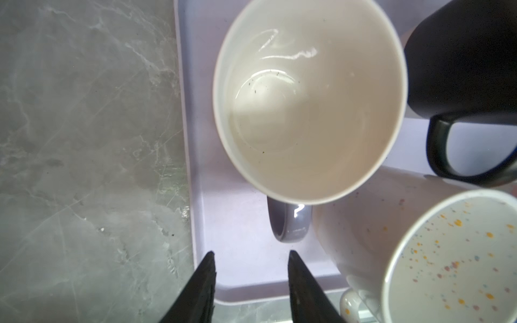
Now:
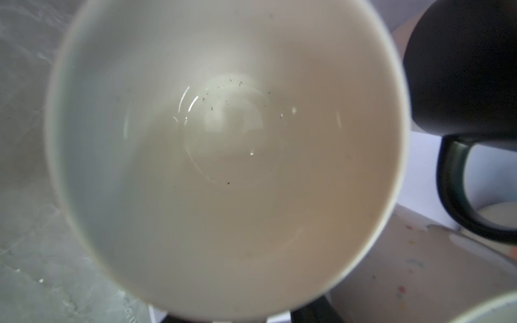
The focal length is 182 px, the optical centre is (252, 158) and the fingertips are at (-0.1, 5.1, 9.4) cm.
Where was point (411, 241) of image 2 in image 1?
[407, 179]
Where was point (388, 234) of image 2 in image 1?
[391, 178]
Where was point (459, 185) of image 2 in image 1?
[442, 150]
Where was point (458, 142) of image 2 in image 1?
[442, 121]
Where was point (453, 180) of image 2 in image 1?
[438, 148]
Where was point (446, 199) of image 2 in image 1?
[432, 161]
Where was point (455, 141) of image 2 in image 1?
[440, 120]
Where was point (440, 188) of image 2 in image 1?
[428, 154]
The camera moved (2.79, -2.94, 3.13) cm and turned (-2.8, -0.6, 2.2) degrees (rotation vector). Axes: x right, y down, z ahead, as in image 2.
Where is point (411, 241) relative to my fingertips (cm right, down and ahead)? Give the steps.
Same point in image 1: (407, 179)
Lens distortion: small
Corrected for the turn = (407, 179) rotated by (2.8, 0.6, -2.2) degrees = (410, 164)
Shift in y = 164 - 241 = -77 px
Pixels from centre = 164 - 158 = 6 px
Depth = (focal length · move down - pixels from centre · move ahead) / shift = (182 · (-2.94) - 6 · 3.13) / (-77) = (-535.08 - 18.78) / (-77) = -553.86 / (-77) = 7.2 cm
Right of the camera ≈ 6.3 cm
Down from the camera ≈ 3.1 cm
From the fingertips = (right, down, depth) - fingertips = (6.3, 3.1, 7.2) - (-0.1, 5.1, 9.4) = (6.4, -2.0, -2.2) cm
Between the fingers? no
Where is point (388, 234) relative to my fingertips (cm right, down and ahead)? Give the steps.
Same point in image 1: (391, 178)
Lens distortion: small
Corrected for the turn = (391, 178) rotated by (2.8, 0.6, -2.2) degrees = (394, 164)
Shift in y = 164 - 234 = -70 px
Pixels from centre = 164 - 158 = 6 px
Depth = (focal length · move down - pixels from centre · move ahead) / shift = (182 · (-2.94) - 6 · 3.13) / (-70) = (-535.08 - 18.78) / (-70) = -553.86 / (-70) = 7.9 cm
Right of the camera ≈ 6.0 cm
Down from the camera ≈ 3.1 cm
From the fingertips = (right, down, depth) - fingertips = (6.0, 3.1, 7.9) - (-0.1, 5.1, 9.4) = (6.1, -2.0, -1.5) cm
Between the fingers? no
